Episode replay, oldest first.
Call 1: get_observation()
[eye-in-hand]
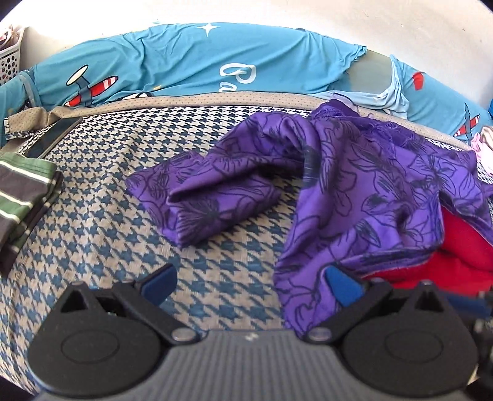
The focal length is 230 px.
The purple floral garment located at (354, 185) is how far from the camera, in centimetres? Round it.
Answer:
24
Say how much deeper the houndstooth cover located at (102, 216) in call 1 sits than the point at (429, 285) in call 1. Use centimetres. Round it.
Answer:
14
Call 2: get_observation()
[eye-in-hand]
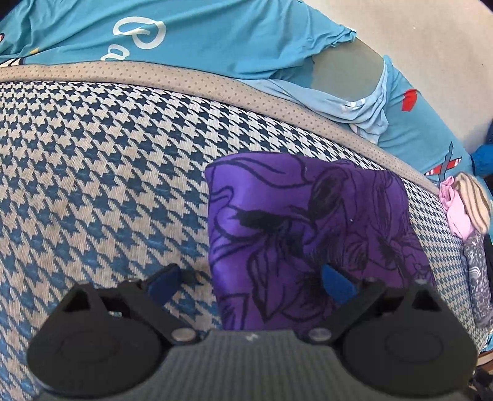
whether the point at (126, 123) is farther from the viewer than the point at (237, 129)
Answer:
No
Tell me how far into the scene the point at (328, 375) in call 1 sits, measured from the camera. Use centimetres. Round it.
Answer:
4
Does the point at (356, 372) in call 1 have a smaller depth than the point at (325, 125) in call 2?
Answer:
Yes
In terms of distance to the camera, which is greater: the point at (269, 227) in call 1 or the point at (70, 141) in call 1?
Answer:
point at (70, 141) in call 1
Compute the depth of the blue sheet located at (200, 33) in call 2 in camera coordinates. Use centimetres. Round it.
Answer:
22
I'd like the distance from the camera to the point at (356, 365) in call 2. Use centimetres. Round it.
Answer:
5
